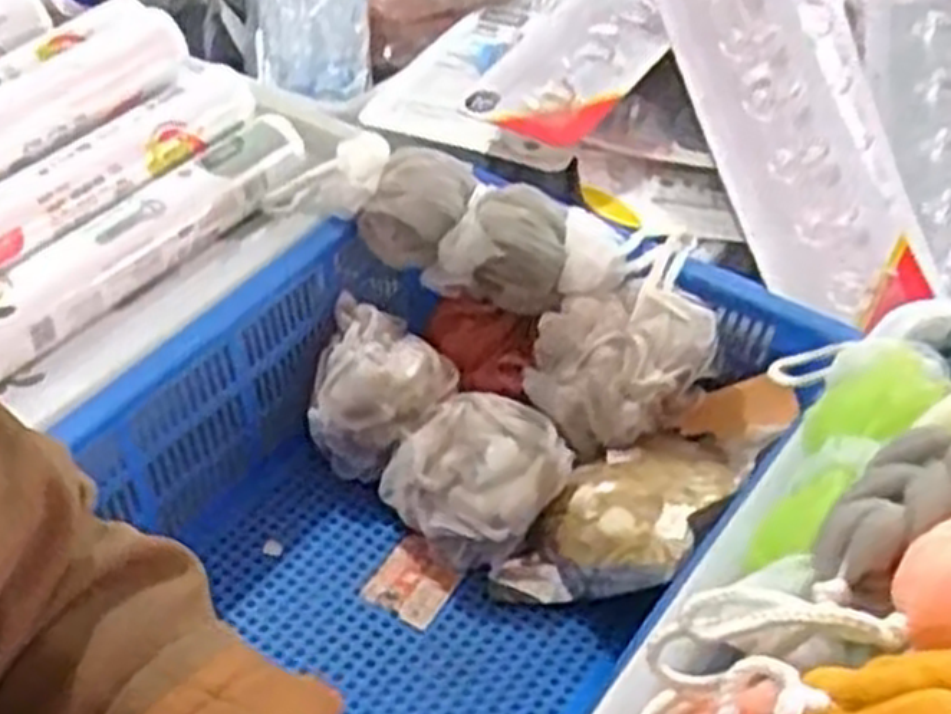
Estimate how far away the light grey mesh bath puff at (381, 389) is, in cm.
79.4
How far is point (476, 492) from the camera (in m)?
0.712
